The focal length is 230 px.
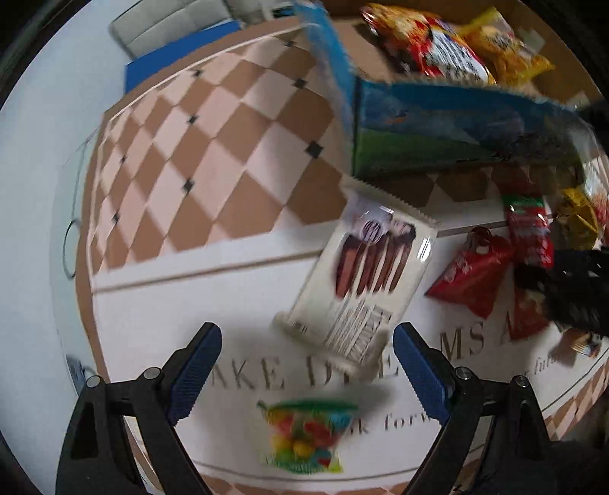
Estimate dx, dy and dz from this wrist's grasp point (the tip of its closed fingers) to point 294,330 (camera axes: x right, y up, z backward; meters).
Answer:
(-0.008, -0.016, -0.029)

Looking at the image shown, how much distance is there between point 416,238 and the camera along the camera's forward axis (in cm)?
14.6

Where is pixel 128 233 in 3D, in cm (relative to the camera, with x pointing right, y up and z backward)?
(-19.0, 2.6, -19.7)

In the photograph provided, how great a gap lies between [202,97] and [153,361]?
28.5 centimetres

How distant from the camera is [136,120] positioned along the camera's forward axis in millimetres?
216

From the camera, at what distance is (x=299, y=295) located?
16.0 centimetres

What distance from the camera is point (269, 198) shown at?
0.562ft

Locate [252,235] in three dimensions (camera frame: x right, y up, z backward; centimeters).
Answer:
(-4.0, 1.7, -17.1)

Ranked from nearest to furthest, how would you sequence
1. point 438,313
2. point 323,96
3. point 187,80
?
1. point 438,313
2. point 323,96
3. point 187,80

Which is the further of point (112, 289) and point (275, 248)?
point (112, 289)

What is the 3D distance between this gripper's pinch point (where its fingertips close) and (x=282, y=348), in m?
0.046

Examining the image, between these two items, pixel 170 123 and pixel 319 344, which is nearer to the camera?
pixel 319 344

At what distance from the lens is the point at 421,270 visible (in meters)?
0.144

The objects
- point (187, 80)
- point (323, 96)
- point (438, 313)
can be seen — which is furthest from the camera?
point (187, 80)

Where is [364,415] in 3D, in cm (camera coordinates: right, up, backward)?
(4.5, -12.1, -14.6)

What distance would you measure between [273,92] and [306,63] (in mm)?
53

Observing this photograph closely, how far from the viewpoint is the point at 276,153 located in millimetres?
173

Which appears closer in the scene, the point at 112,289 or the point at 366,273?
the point at 366,273

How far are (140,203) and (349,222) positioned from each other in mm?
211

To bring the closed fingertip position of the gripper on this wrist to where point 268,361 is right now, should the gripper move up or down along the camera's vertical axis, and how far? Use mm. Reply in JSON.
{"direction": "down", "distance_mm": 43}

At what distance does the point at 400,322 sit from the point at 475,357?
75mm

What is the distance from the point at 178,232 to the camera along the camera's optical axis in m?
0.184

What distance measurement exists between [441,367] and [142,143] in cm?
33.6

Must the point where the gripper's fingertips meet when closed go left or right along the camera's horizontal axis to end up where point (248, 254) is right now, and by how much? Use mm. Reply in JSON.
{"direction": "left", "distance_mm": 42}

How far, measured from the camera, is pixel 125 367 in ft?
0.624

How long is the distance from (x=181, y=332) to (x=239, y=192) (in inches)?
5.13

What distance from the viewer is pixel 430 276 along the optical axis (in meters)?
0.146
